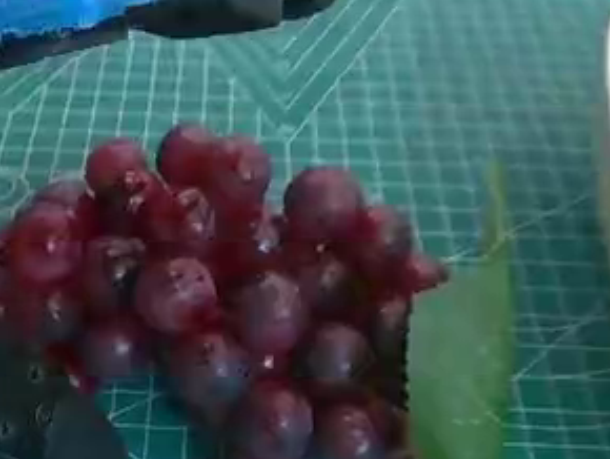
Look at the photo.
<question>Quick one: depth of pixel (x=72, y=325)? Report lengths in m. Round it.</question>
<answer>0.21 m or so.</answer>
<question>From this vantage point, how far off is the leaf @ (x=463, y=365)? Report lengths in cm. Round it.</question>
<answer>I'd say 19 cm.</answer>
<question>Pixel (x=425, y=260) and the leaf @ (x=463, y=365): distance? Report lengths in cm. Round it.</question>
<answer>4 cm</answer>
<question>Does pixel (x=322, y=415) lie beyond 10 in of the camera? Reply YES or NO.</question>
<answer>NO</answer>
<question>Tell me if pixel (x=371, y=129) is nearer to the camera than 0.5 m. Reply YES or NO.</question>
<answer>YES</answer>
